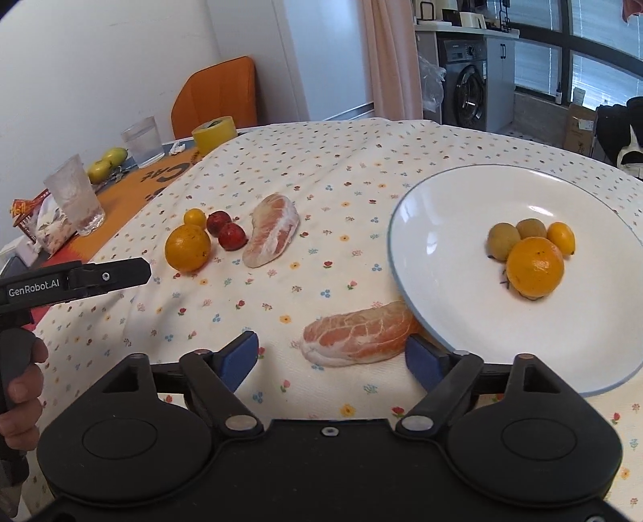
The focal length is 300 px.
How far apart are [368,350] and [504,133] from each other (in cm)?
259.5

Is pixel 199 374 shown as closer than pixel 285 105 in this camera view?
Yes

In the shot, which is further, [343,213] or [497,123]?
[497,123]

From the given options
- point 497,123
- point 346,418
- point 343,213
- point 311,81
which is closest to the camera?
point 346,418

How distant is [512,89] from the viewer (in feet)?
5.943

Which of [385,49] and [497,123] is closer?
[385,49]

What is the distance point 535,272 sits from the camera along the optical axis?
15.0 centimetres

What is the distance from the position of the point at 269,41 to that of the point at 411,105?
24.58 inches

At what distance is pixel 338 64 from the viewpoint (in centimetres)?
87.4

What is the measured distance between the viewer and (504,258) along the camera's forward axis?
0.605 feet

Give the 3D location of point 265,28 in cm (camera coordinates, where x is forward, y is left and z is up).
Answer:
(74.4, 21.4, 78.6)

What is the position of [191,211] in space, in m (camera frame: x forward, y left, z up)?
(0.286, 0.145, 0.057)

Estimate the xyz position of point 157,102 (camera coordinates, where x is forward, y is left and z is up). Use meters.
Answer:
(0.970, 0.729, 0.687)

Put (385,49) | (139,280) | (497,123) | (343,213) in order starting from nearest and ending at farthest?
(139,280)
(343,213)
(385,49)
(497,123)

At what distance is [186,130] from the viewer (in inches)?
41.64

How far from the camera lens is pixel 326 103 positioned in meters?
0.928

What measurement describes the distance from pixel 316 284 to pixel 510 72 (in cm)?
257.5

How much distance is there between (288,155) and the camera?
397mm

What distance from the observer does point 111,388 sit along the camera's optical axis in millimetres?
63

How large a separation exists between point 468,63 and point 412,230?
68.30 inches

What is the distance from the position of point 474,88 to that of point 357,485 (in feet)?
6.509

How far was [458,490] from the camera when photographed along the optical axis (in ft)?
0.120

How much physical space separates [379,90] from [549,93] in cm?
189.5
